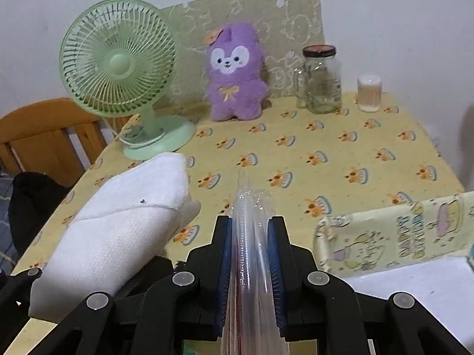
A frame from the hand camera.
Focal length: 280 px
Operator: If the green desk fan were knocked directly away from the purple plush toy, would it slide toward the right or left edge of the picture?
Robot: left
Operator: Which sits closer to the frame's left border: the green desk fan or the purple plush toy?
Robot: the green desk fan
